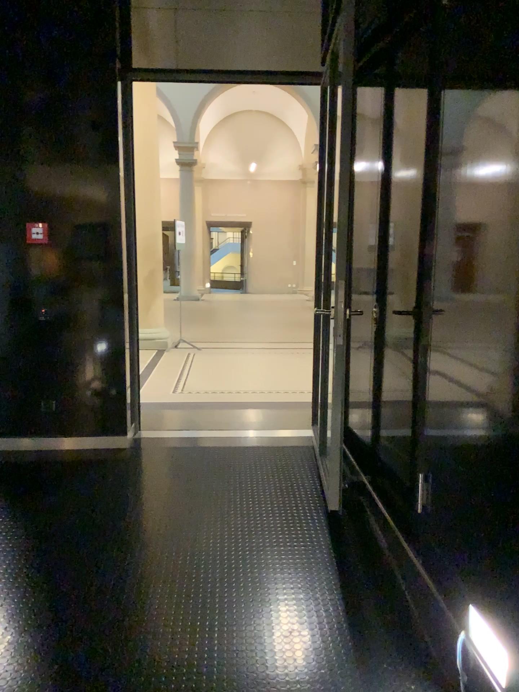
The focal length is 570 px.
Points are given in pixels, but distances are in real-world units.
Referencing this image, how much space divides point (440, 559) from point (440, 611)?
174 mm

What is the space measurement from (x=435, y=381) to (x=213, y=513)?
147 cm

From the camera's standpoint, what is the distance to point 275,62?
13.3ft

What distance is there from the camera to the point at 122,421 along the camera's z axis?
13.1 feet

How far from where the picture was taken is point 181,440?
13.9ft

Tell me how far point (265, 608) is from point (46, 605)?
0.90m

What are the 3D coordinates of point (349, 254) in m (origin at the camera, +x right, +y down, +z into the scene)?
(0.45, -0.42, 2.85)

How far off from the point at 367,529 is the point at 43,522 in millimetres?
1654

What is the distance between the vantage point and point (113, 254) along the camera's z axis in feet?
12.6

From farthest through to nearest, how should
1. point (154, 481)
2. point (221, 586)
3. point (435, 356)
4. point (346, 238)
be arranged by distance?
point (154, 481)
point (346, 238)
point (221, 586)
point (435, 356)

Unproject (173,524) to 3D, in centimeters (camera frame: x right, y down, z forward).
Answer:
(-44, 96, 296)

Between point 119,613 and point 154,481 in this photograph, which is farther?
point 154,481

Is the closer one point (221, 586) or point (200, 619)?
point (200, 619)

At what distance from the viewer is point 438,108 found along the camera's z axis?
210cm

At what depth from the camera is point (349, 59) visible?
267 centimetres

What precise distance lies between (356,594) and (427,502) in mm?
538

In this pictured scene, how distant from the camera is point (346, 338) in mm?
2891

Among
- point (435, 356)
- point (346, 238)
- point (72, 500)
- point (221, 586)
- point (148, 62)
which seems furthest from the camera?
point (148, 62)

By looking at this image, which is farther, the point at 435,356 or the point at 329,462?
the point at 329,462

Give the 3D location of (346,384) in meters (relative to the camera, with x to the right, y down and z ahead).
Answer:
(0.45, 0.23, 2.95)

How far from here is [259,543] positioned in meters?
2.79

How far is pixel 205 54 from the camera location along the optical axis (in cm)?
414

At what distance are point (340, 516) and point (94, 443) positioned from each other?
1826 mm
